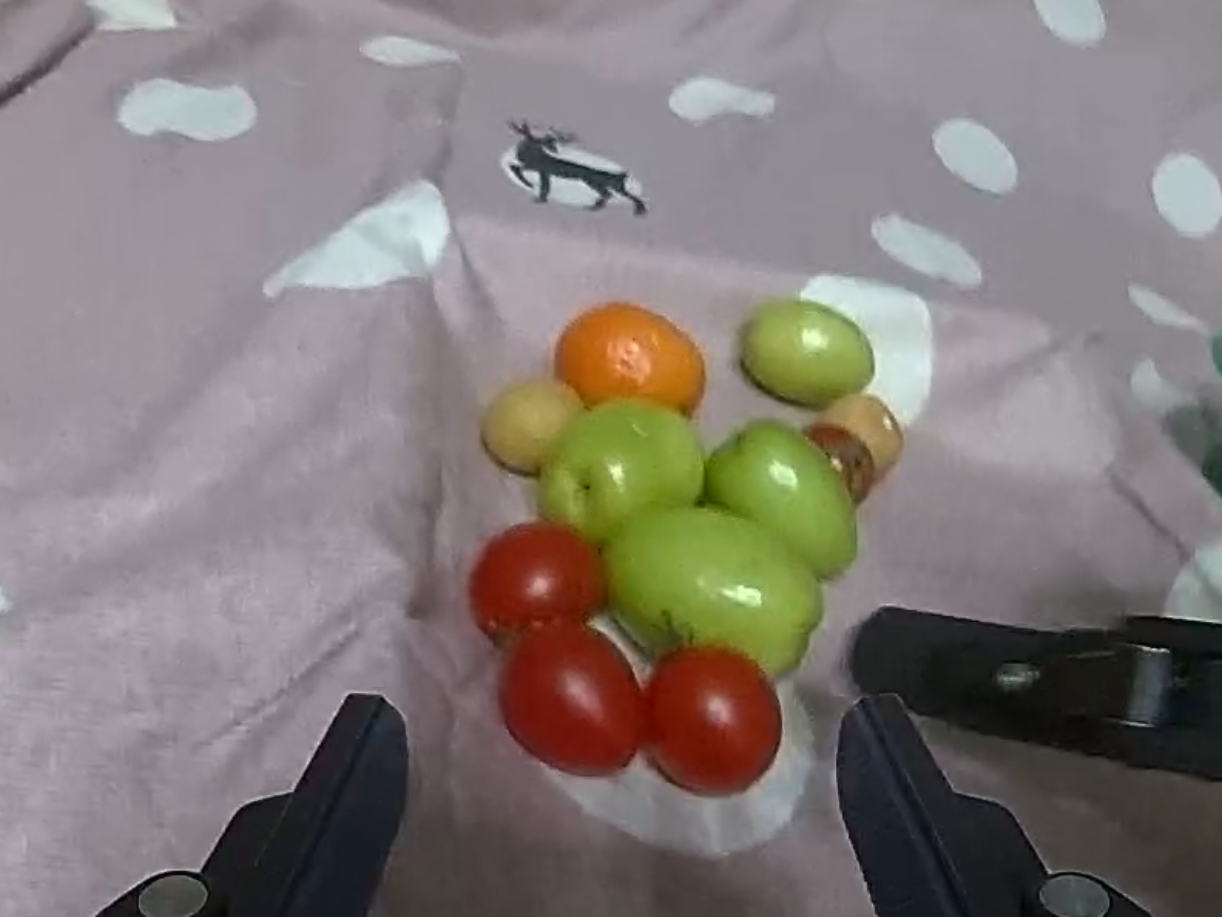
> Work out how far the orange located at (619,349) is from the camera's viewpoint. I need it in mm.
262 mm.
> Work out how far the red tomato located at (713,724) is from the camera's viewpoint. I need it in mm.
175 mm.
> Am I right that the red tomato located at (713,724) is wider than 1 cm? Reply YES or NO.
YES.
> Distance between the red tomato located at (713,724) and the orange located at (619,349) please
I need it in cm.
12 cm.
